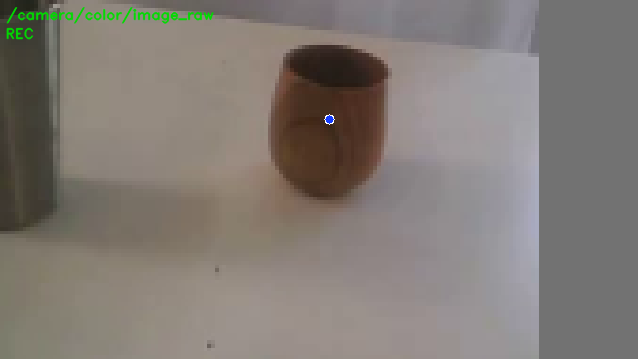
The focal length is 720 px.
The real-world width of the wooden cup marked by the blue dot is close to 7.1 cm.
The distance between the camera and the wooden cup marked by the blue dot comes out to 41.6 cm.
